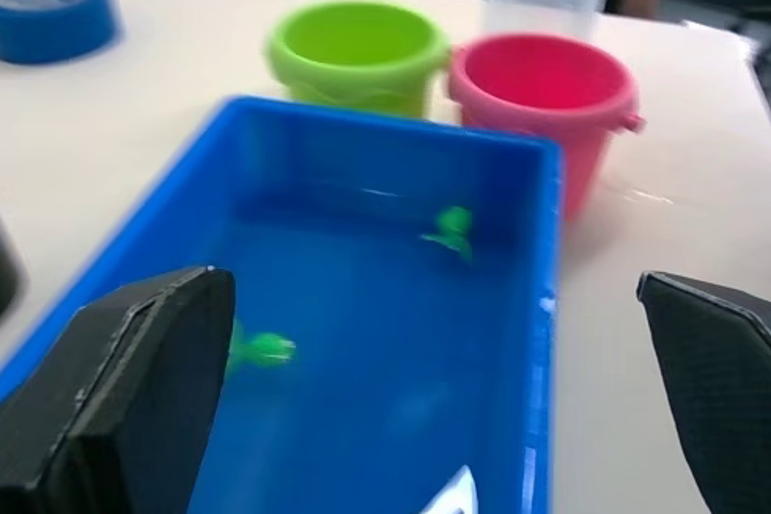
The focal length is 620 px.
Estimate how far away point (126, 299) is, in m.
0.076
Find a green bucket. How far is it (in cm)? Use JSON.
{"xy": [356, 55], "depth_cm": 45.1}
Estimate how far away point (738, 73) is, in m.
0.613
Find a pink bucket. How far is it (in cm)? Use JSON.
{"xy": [559, 90], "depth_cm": 42.4}
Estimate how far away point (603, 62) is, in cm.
40.4
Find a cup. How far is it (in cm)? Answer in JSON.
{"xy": [567, 0], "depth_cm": 45.7}
